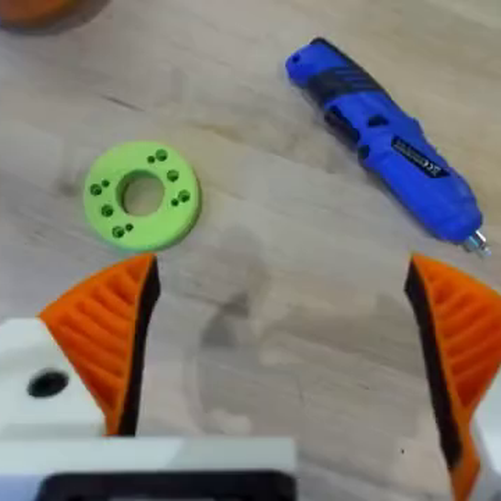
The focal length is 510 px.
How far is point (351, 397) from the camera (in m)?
0.416
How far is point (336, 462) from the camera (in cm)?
41.0
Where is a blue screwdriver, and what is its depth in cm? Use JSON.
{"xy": [375, 127], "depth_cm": 39.9}
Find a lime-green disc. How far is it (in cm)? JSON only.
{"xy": [139, 234], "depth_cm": 40.2}
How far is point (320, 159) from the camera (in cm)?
43.8
